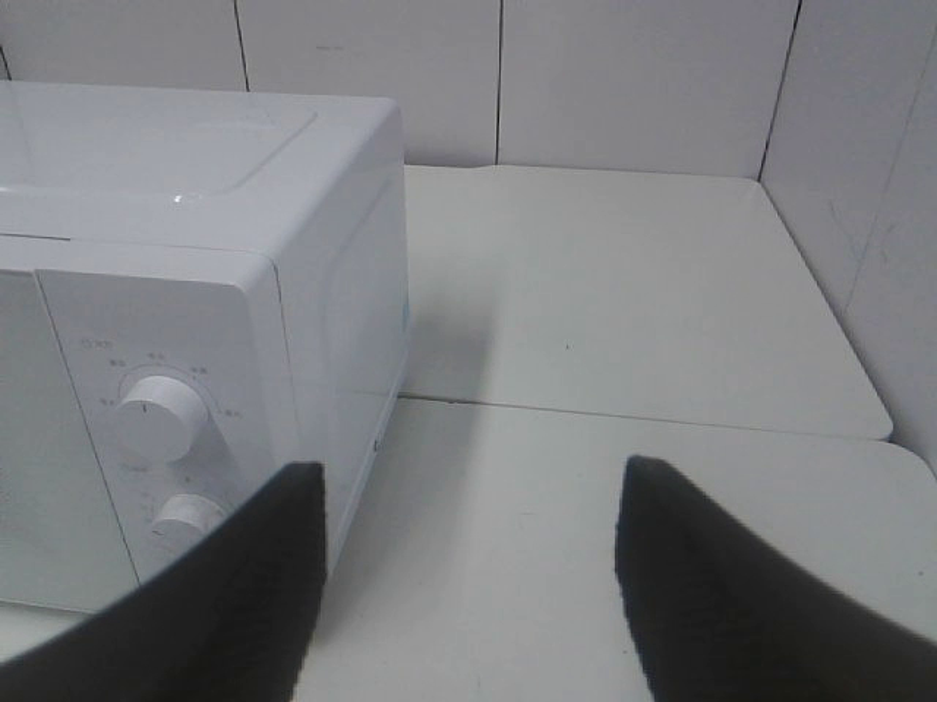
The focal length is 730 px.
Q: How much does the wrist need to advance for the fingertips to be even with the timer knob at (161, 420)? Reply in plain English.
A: About 18.3 cm along the axis.
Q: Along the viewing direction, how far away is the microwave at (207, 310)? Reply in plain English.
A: Depth: 30.4 cm.
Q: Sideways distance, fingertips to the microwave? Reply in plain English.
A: Roughly 10.4 cm to the left.
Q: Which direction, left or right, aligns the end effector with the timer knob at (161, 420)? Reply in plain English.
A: The timer knob at (161, 420)? left.
